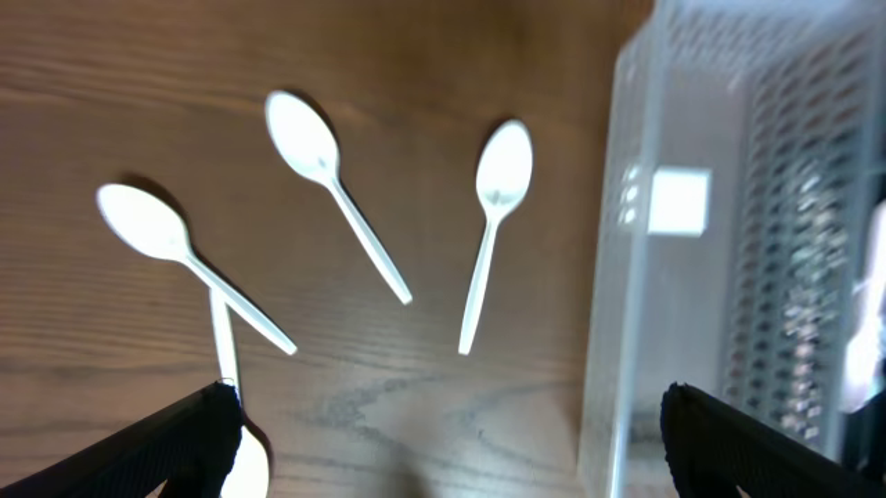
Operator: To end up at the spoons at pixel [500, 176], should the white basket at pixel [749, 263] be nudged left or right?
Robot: Left.
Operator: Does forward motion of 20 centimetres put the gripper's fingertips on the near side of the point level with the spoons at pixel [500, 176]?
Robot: Yes.
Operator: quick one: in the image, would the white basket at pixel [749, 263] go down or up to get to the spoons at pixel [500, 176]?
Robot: Up.
